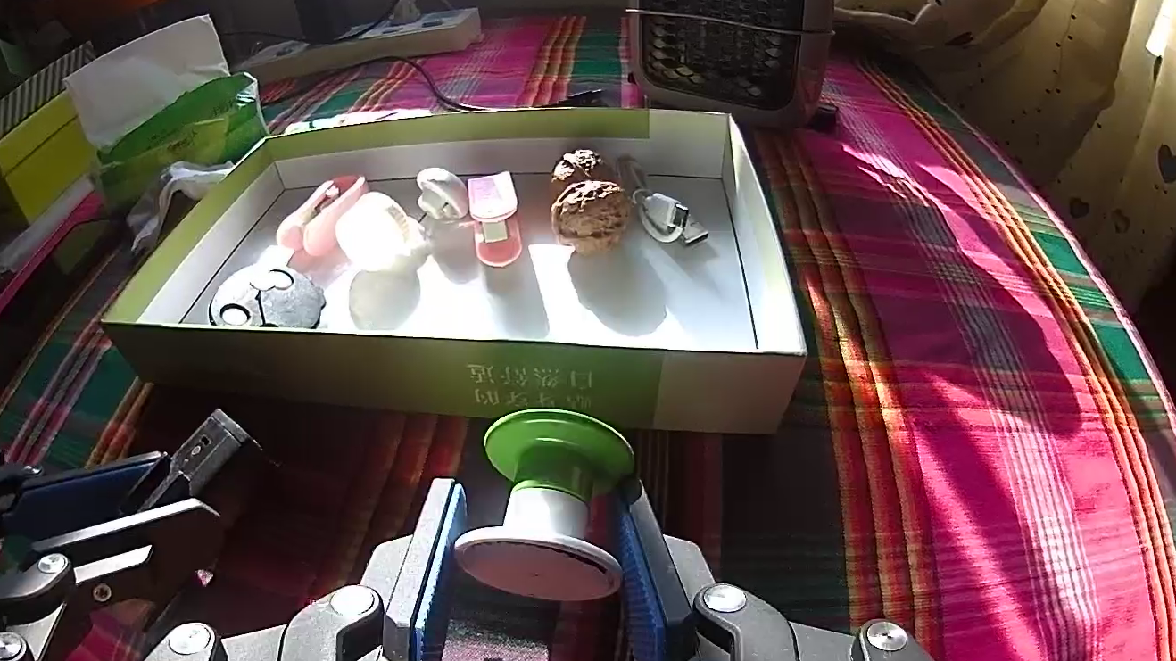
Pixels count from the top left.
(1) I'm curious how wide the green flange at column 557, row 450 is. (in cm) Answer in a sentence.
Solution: The width across the green flange at column 557, row 450 works out to 1.6 centimeters.
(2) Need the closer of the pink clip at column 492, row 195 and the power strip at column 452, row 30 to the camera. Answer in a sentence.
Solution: Looking at the pink clip at column 492, row 195 and the power strip at column 452, row 30, what sits nearer the lens is the pink clip.
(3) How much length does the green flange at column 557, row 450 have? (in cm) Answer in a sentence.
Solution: Tip to tip, the green flange at column 557, row 450 measures about 3.2 centimeters.
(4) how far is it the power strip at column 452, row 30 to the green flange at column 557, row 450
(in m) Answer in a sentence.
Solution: From the power strip at column 452, row 30 to the green flange at column 557, row 450 it is 0.437 meters.
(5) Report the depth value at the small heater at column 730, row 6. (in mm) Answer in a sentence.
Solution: The estimated depth of the small heater at column 730, row 6 from the camera is 232 millimeters.
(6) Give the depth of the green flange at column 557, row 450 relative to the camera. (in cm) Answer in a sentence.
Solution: The green flange at column 557, row 450 sits 11.1 centimeters from the camera.
